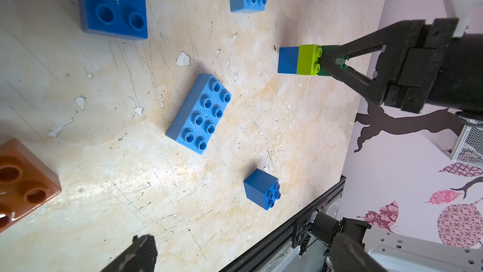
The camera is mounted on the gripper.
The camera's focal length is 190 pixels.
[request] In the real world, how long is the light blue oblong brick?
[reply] 6.2cm.
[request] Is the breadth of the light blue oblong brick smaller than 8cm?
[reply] Yes.
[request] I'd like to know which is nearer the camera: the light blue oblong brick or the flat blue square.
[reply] The flat blue square.
